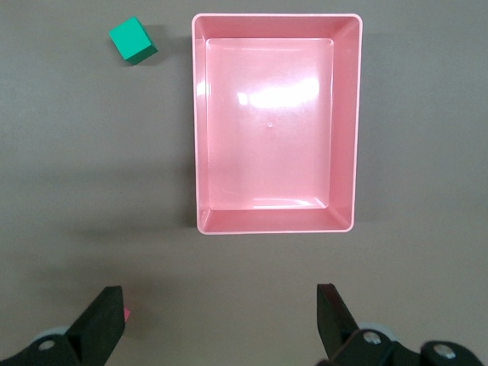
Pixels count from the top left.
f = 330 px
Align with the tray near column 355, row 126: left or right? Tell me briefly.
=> Right for the tray.
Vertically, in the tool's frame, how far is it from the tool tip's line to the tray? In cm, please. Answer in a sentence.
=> Move 8.6 cm up.
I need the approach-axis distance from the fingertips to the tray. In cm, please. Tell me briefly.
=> 33.1 cm in the pointing direction.
